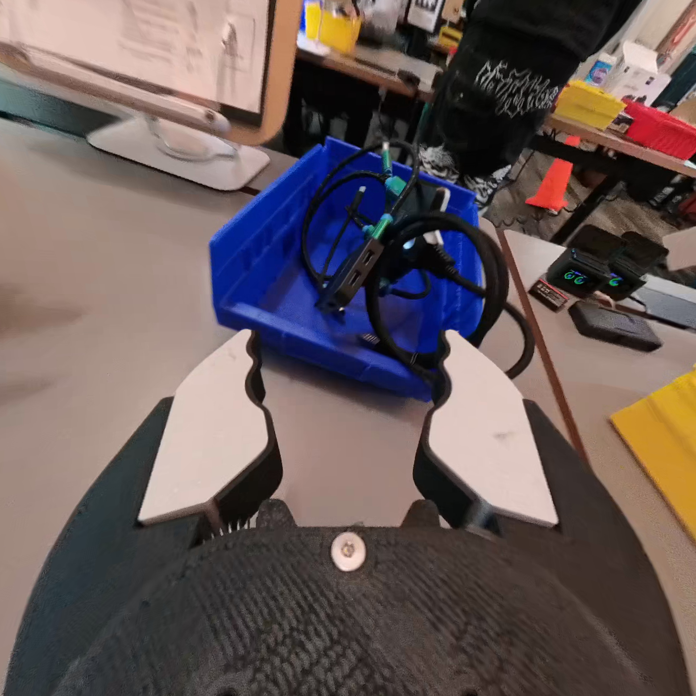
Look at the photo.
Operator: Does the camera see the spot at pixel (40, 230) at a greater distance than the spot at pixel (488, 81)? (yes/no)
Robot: no
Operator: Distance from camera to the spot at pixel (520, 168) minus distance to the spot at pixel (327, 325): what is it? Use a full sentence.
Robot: Subtracting the depth of the spot at pixel (327, 325) from that of the spot at pixel (520, 168) gives 297 cm.
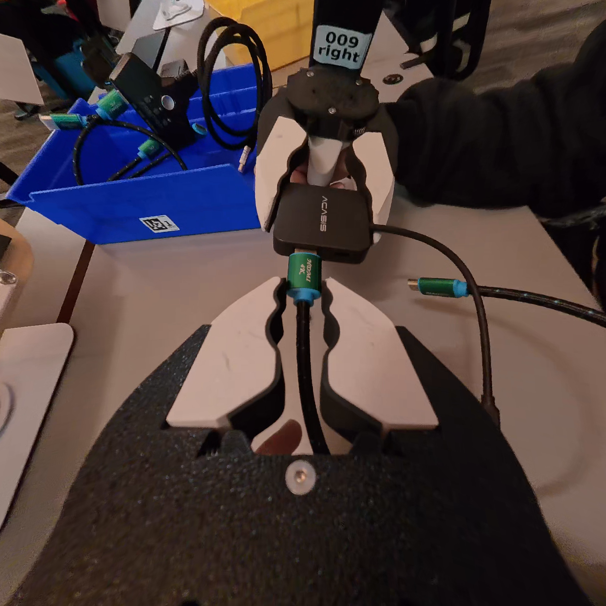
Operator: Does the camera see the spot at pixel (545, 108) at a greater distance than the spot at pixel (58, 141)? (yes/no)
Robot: no
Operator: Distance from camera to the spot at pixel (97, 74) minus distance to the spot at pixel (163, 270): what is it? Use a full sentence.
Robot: Subtracting the depth of the spot at pixel (163, 270) from that of the spot at pixel (97, 74) gives 20 cm.
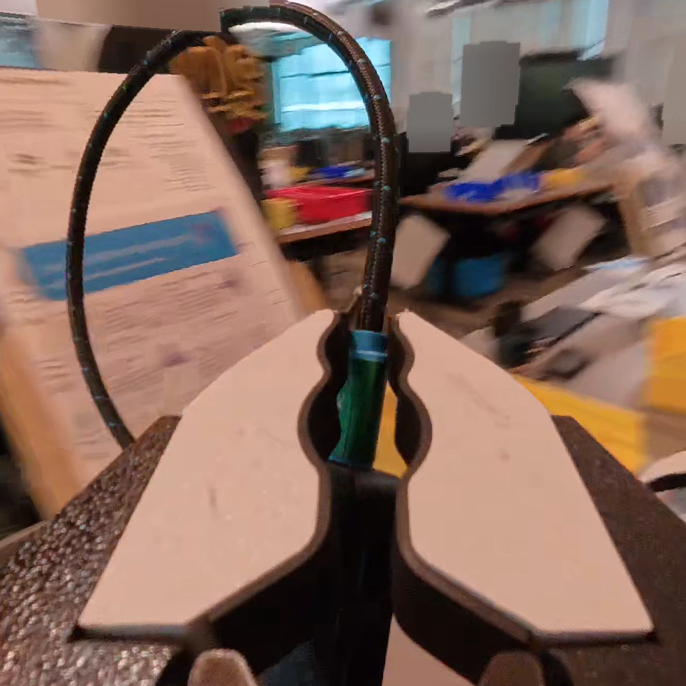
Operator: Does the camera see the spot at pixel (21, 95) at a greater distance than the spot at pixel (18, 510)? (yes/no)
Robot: no
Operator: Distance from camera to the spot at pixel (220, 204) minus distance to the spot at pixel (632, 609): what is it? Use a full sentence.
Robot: Subtracting the depth of the spot at pixel (632, 609) from that of the spot at pixel (220, 204) gives 56 cm.
